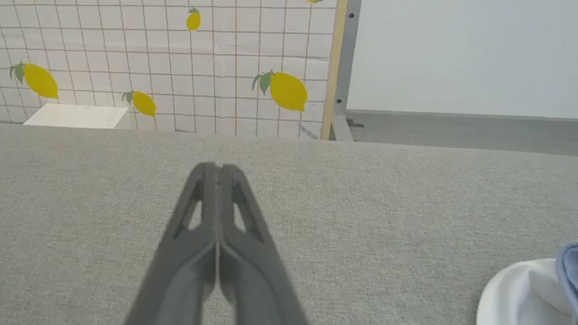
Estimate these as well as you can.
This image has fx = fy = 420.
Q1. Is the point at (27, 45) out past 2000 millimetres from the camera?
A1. No

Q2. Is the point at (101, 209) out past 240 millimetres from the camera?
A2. Yes

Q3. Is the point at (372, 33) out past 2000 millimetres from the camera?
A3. No

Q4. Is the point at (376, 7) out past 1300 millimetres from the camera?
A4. No

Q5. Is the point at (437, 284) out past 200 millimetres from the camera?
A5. Yes

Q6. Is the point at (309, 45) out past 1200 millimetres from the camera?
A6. No

